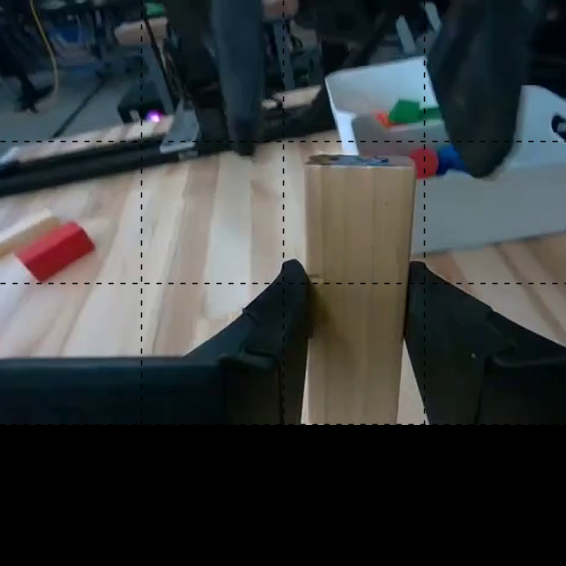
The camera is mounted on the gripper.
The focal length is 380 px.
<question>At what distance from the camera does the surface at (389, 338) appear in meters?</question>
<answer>The camera is 0.09 meters from the surface at (389, 338).</answer>
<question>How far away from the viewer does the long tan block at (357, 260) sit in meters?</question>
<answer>I'd say 0.09 meters.</answer>
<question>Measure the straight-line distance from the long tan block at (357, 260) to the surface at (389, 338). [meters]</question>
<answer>Looks like 0.02 meters.</answer>
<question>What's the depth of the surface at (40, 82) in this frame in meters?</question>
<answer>Approximately 4.02 meters.</answer>
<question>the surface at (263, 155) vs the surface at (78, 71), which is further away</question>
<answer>I'd go with the surface at (78, 71).</answer>
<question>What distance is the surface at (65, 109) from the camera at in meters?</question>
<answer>Roughly 3.72 meters.</answer>
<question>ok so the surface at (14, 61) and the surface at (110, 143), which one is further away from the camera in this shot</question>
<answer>The surface at (14, 61) is the farther one.</answer>
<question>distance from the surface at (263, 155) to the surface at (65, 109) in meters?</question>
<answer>Straight line: 3.86 meters.</answer>
